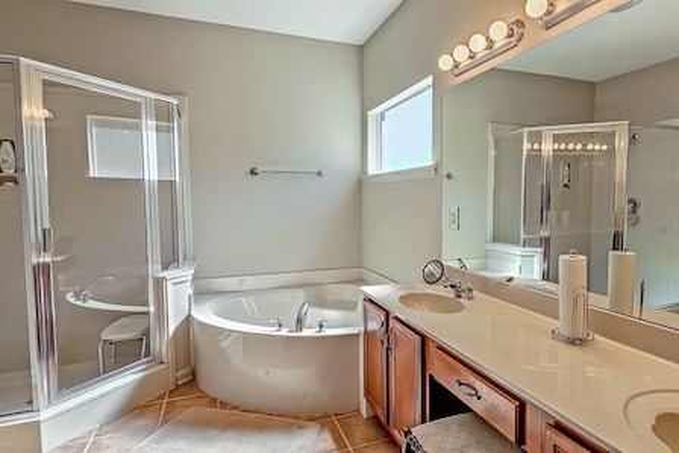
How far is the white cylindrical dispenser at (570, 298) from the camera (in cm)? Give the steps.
Endpoints: (567, 253), (573, 343)
True size ≈ 30.4 cm
Size in the image = √((573 - 567)² + (343 - 253)²) = 90 px
Focal length ≈ 420 px
Depth = focal length × true size / size in the image = 420 × 30.4 / 90 = 141.9 cm
